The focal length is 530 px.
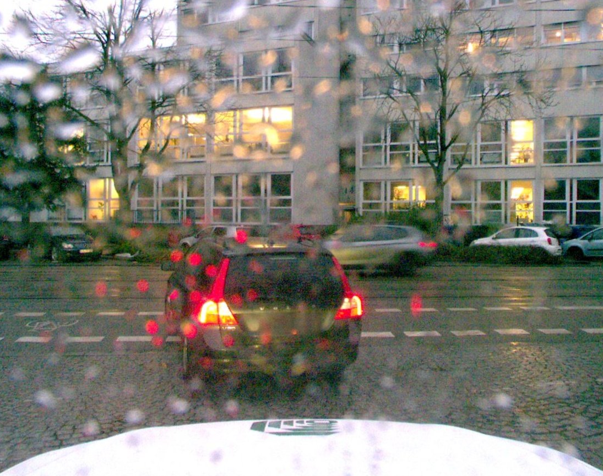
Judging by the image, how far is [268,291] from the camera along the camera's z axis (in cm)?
514

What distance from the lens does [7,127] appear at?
23938 millimetres

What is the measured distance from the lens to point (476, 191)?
39.1m

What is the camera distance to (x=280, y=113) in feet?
106

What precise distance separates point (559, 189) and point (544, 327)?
31786mm

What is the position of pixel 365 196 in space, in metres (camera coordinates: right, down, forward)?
(4.42, -2.87, 36.87)

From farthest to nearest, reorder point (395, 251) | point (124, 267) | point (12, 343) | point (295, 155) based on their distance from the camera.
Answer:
point (295, 155)
point (124, 267)
point (395, 251)
point (12, 343)

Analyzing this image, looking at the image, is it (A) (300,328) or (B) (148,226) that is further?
(B) (148,226)

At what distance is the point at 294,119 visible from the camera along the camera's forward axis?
96.0 feet

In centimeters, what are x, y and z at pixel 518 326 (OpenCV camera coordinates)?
(341, 135, 855)

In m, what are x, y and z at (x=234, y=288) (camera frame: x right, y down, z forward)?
(-0.64, 0.46, 5.06)

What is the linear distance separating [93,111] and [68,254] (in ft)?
57.6

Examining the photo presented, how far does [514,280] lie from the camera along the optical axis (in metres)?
14.4

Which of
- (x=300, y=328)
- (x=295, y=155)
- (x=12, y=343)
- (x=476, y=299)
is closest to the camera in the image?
(x=300, y=328)

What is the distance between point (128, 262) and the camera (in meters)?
19.2

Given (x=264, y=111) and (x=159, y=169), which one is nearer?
(x=264, y=111)

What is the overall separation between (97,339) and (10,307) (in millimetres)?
3195

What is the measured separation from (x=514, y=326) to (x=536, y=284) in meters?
5.59

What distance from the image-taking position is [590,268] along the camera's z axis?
61.6ft

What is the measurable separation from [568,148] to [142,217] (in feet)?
87.0

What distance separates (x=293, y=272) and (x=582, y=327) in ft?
18.4

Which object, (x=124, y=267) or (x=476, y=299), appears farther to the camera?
(x=124, y=267)

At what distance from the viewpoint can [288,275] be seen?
5.23 meters
